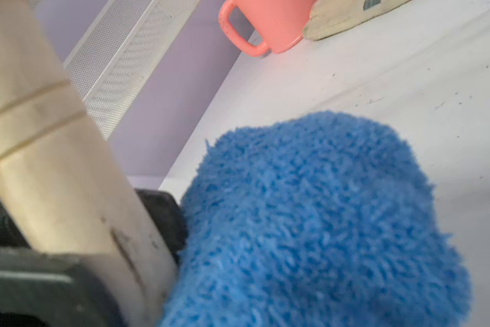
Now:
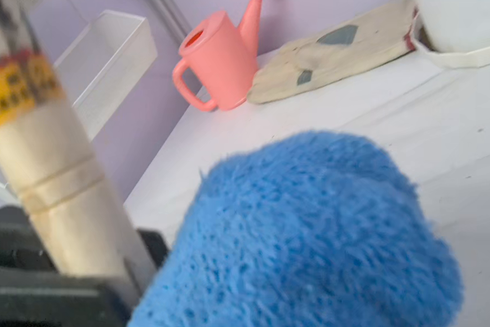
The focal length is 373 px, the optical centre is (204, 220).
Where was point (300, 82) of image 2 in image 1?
[367, 6]
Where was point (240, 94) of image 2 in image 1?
[296, 31]
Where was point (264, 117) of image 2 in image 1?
[323, 54]
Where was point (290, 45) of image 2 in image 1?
out of view
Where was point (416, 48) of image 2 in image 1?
out of view
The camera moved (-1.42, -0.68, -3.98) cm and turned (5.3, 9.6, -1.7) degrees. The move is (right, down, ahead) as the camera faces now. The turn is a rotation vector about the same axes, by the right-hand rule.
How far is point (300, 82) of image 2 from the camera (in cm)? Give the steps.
Match in image 1: (367, 6)
Lens distortion: small, but non-square pixels can throw off triangulation
Depth ≈ 52.8 cm
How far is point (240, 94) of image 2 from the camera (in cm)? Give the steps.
Match in image 1: (296, 31)
Lens distortion: small, but non-square pixels can throw off triangulation
Depth ≈ 62.4 cm
